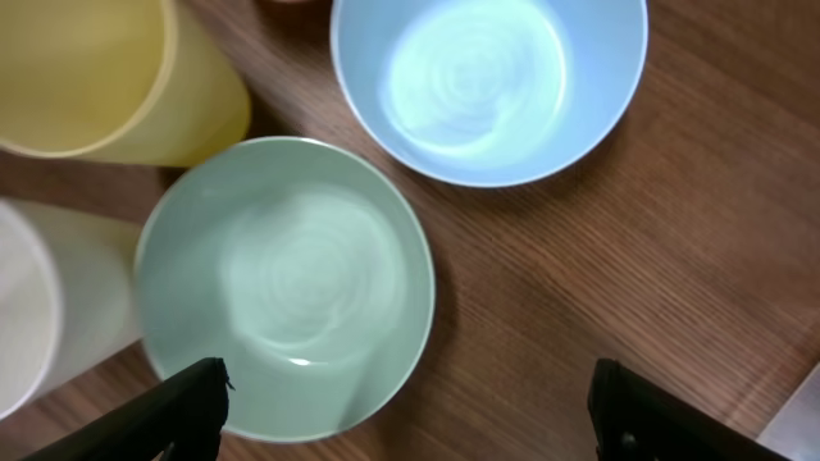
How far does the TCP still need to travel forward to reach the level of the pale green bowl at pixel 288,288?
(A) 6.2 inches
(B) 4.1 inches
B

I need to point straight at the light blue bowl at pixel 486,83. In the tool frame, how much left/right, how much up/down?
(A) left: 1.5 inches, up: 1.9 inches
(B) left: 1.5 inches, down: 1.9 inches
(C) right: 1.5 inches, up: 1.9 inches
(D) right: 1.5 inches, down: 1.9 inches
C

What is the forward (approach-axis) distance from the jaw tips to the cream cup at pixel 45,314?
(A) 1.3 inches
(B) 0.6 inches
A

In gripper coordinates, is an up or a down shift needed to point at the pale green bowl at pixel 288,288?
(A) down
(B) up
A

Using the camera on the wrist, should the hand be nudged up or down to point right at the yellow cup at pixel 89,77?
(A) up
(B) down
A

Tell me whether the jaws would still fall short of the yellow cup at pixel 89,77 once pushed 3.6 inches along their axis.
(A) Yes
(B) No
A

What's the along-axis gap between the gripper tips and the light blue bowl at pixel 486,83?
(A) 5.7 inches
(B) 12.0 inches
A

